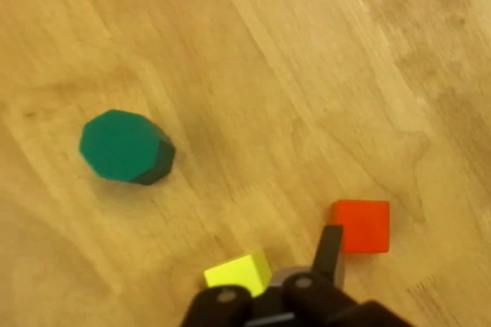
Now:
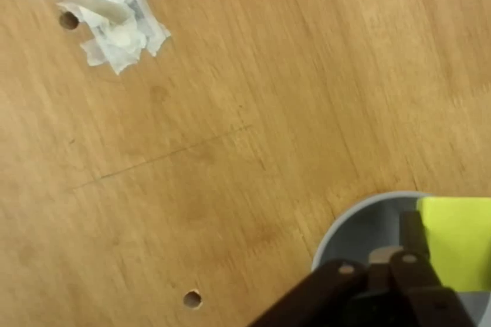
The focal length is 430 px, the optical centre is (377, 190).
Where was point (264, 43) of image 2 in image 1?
out of view
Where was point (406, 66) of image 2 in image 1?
out of view
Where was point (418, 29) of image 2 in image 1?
out of view
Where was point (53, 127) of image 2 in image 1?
out of view
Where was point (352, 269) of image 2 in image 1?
on the gripper
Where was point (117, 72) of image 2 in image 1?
out of view
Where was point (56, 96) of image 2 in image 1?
out of view
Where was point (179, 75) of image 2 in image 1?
out of view
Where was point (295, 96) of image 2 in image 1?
out of view
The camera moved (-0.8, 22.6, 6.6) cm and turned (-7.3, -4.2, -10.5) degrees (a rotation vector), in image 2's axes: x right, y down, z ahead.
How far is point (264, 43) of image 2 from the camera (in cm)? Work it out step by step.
Match in image 1: out of view, so can't triangulate
Estimated depth ≈ 23.4 cm
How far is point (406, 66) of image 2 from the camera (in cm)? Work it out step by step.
Match in image 1: out of view, so can't triangulate
Estimated depth ≈ 24.4 cm
